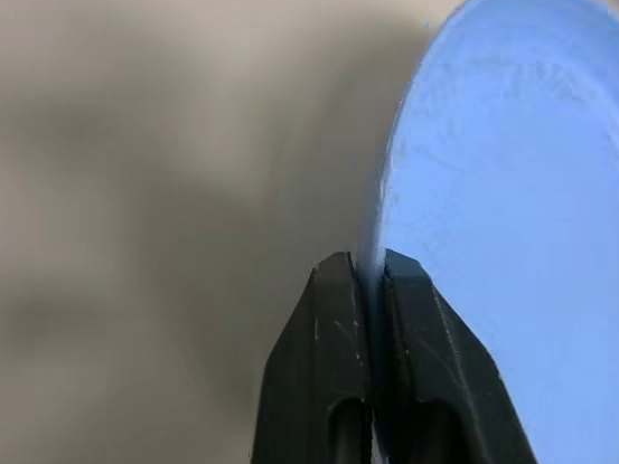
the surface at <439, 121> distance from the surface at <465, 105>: 1.4cm
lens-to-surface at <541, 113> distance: 15.9cm
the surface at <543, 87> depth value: 15.9cm
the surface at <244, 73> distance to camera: 14.5cm
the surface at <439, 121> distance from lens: 12.7cm
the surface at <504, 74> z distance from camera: 14.5cm
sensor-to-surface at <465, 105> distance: 13.4cm
